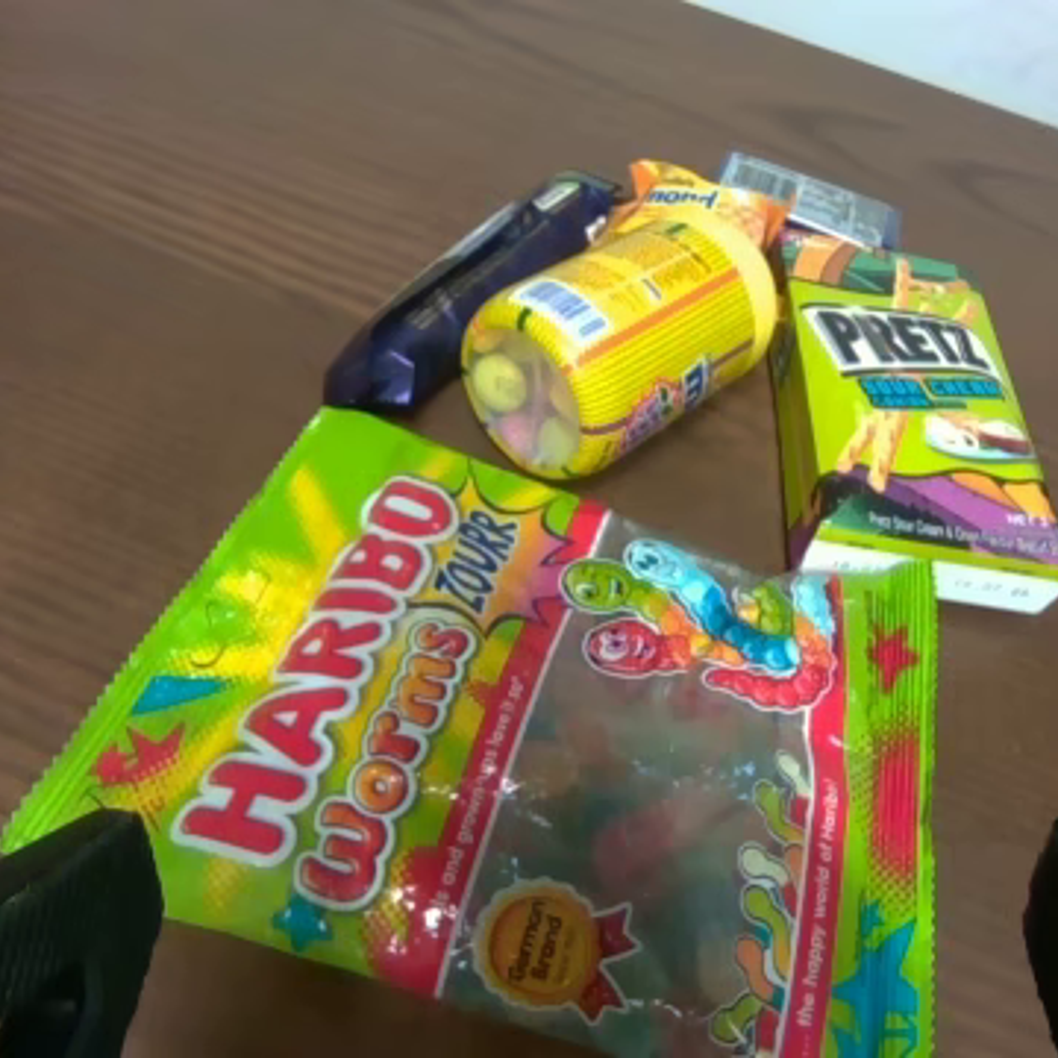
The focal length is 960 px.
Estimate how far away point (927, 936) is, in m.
0.203
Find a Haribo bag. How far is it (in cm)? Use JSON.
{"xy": [518, 768], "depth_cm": 20.6}
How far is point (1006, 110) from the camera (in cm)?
53.9
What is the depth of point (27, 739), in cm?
21.0
